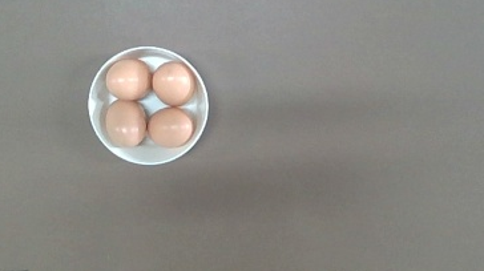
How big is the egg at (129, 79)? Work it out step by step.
True size ~ 4.3 cm
Edge pixels: (105, 79), (149, 79)
Size in pixels = 149 - 105 = 44 px
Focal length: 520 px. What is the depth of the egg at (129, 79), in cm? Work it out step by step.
Distance = focal length * true size / size in pixels = 520 * 4.3 / 44 = 50.8 cm
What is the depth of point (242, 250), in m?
0.58
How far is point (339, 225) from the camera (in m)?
0.58
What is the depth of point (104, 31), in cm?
54.5
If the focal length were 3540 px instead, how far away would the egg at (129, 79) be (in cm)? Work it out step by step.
Distance = focal length * true size / size in pixels = 3540 * 4.3 / 44 = 346.0 cm
